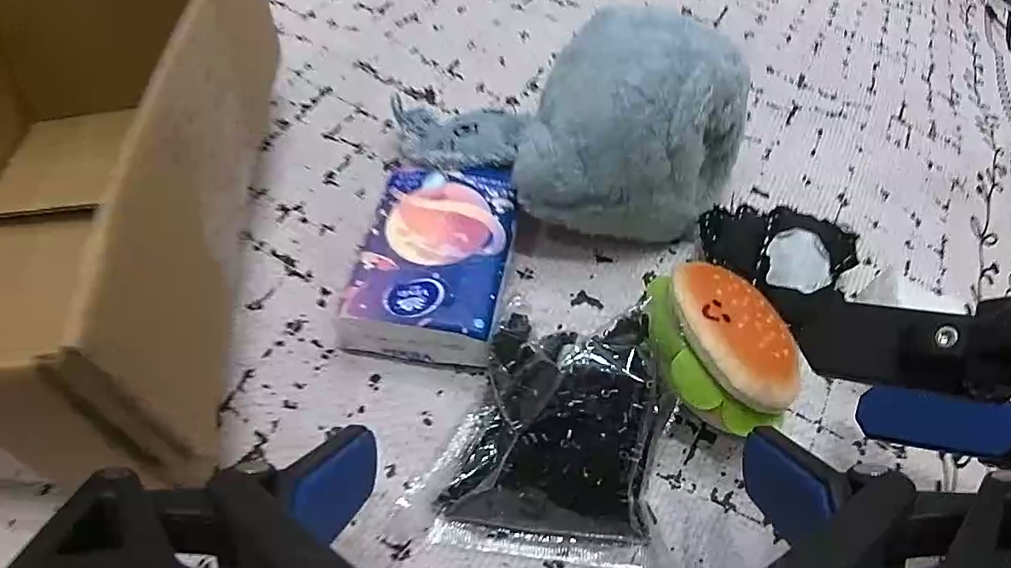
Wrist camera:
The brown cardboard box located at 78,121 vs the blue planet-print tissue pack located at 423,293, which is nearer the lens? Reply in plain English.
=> the blue planet-print tissue pack
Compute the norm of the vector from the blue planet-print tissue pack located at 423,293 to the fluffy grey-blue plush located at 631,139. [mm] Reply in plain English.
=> 82 millimeters
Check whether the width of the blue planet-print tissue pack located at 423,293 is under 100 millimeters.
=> yes
